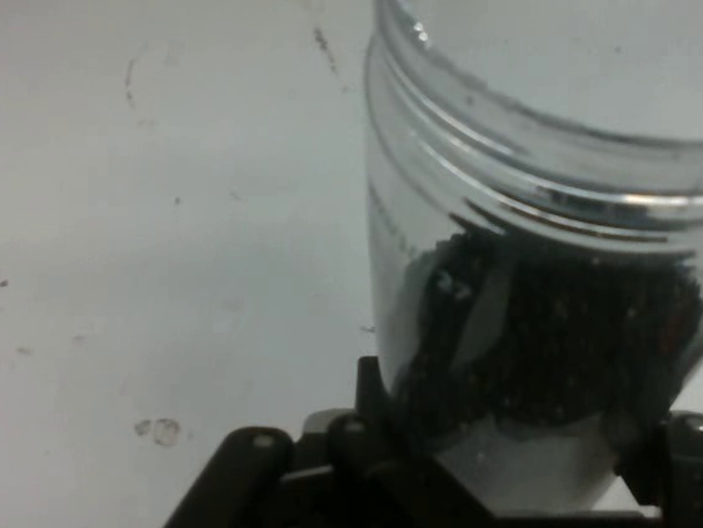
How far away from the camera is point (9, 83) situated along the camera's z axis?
18.69 inches

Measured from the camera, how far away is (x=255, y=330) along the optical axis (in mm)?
382

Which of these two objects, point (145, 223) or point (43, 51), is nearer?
point (145, 223)

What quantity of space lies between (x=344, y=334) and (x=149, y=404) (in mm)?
99

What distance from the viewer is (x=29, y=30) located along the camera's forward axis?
19.55 inches

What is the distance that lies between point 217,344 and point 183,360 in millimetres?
18

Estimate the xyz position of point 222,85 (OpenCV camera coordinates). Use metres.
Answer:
(-0.078, -0.108, 0.461)

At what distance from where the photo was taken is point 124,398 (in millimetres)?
369

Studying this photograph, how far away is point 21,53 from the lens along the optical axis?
1.598 ft

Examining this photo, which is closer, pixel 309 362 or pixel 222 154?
pixel 309 362

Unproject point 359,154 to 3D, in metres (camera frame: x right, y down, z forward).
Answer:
(0.005, -0.062, 0.427)

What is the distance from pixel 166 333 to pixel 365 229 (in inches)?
4.54

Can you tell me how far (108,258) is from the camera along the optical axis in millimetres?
407

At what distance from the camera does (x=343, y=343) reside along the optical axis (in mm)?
373

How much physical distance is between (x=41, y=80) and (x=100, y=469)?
0.252 meters

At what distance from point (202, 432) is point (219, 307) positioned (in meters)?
0.066

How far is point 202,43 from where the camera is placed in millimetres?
480

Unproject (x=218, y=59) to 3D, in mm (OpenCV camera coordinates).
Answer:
(-82, -127, 472)

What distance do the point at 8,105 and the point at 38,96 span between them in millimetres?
18

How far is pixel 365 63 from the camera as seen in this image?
46.1 centimetres

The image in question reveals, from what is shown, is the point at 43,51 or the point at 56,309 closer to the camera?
the point at 56,309
